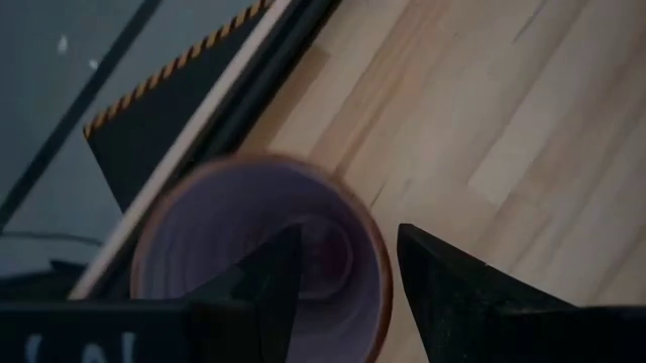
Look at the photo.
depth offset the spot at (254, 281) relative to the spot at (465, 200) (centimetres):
-11.8
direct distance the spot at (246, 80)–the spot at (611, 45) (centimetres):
21.0
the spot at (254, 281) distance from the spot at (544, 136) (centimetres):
18.6
